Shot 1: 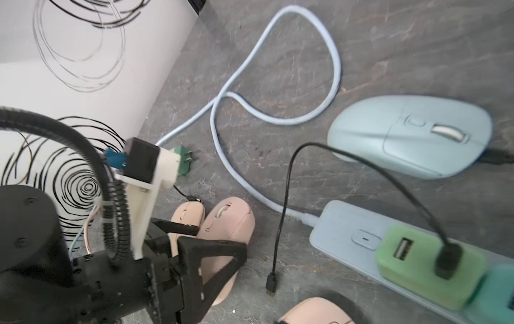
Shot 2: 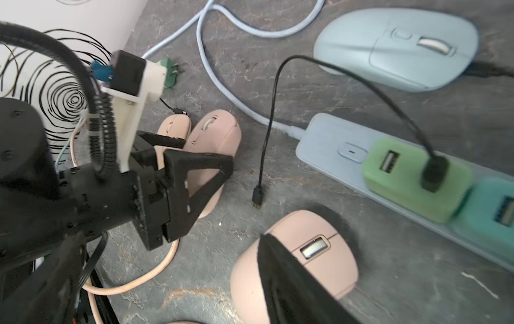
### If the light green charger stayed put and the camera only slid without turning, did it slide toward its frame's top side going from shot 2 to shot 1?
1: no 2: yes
2

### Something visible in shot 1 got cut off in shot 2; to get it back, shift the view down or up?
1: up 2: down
1

